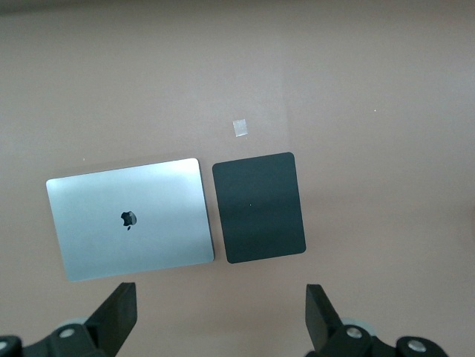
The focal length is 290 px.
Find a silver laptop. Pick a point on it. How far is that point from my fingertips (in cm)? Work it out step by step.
Where the fingertips would meet: at (221, 290), depth ≈ 16.4 cm
Silver laptop: at (132, 219), depth ≈ 57.0 cm
Ahead = object depth - fingertip depth = 57.0 - 16.4 = 40.6 cm
Right of the fingertips ≈ -20.3 cm
Down from the fingertips ≈ 1.3 cm
Distance = sqrt(ahead^2 + right^2 + down^2) = sqrt(40.6^2 + (-20.3)^2 + 1.3^2) = 45.4 cm
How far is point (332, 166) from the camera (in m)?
0.573
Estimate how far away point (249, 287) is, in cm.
59.8
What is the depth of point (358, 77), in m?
0.554
